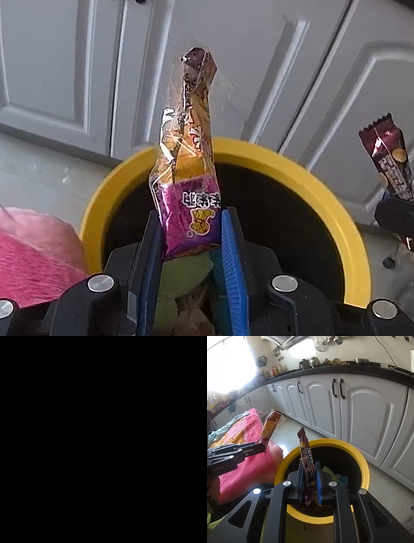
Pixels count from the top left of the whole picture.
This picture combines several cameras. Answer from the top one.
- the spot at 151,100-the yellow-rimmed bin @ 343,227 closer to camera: The yellow-rimmed bin @ 343,227
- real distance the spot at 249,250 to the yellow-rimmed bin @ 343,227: 26.3 centimeters
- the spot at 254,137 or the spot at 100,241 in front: The spot at 100,241
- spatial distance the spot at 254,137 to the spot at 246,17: 28.0 centimeters
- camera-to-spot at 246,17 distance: 53.6 centimeters
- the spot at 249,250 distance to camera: 10.0 centimeters
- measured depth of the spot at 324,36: 53.9 centimeters
